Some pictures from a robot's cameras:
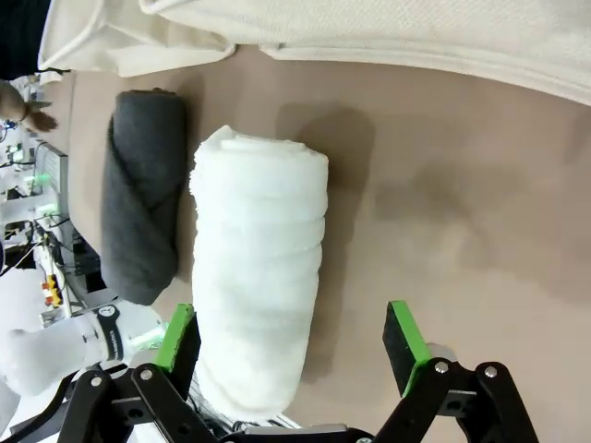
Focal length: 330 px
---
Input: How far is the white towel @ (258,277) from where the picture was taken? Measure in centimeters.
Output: 19.4 centimetres.
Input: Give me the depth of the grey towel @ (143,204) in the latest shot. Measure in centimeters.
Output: 29.6 centimetres.
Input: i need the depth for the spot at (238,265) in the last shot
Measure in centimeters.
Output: 19.2 centimetres.
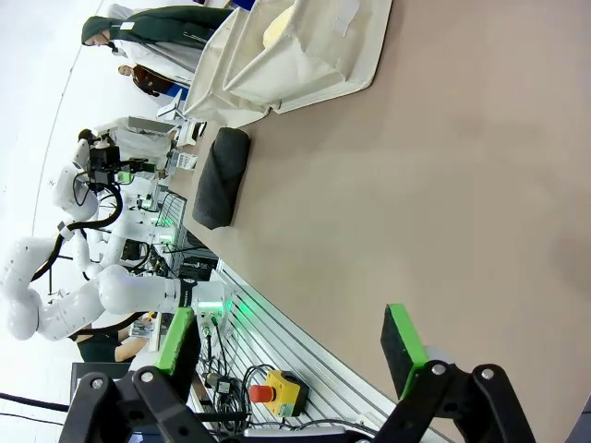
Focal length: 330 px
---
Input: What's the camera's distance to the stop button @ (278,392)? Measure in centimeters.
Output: 59.6 centimetres.
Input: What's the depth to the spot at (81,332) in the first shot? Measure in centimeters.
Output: 55.1 centimetres.
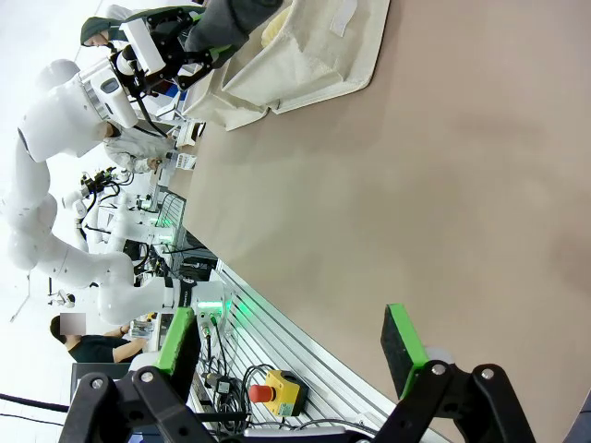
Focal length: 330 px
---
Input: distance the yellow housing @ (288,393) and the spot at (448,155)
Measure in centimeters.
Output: 52.0 centimetres.
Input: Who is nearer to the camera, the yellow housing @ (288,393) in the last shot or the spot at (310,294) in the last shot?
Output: The spot at (310,294) in the last shot.
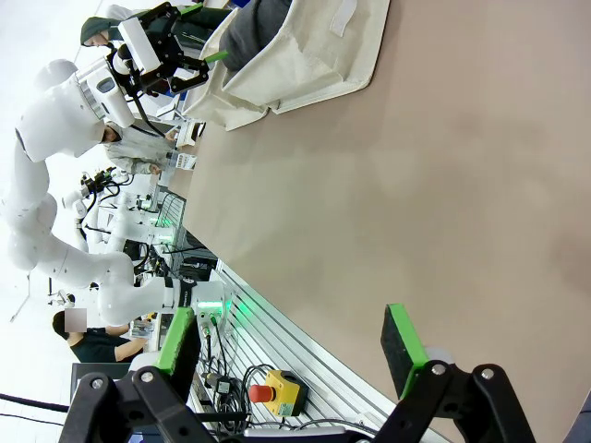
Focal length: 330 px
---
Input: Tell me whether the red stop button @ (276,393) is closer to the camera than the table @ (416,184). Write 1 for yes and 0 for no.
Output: 0
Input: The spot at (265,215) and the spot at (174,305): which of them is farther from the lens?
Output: The spot at (174,305).
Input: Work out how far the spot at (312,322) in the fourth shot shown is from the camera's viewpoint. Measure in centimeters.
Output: 40.4 centimetres.
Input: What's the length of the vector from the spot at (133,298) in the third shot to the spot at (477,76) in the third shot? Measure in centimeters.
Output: 93.2 centimetres.
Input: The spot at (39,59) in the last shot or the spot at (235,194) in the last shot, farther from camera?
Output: The spot at (39,59) in the last shot.
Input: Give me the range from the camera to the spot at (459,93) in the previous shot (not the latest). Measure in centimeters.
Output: 27.4 centimetres.
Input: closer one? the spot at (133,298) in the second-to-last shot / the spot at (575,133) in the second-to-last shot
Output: The spot at (575,133) in the second-to-last shot.
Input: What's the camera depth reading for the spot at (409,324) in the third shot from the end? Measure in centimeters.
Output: 11.4 centimetres.
